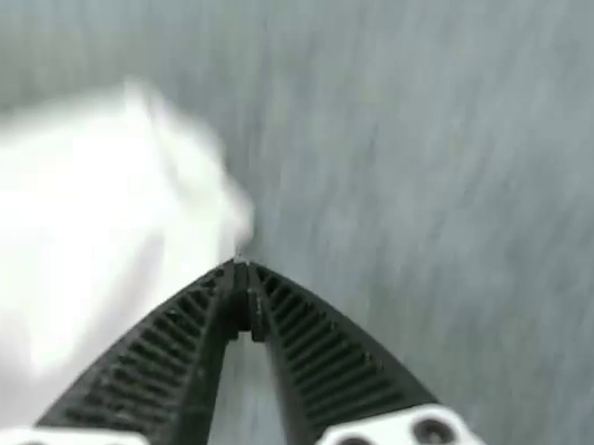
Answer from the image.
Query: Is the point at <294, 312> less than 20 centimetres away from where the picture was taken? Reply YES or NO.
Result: YES
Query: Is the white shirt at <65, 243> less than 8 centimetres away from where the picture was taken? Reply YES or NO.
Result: NO
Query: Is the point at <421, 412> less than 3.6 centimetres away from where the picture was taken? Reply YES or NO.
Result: NO
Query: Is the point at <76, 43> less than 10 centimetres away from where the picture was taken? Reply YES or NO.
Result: NO
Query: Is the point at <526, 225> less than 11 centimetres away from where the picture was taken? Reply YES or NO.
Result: NO
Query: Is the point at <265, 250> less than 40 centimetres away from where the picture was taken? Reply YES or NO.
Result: YES
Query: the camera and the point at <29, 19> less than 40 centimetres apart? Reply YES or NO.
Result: YES
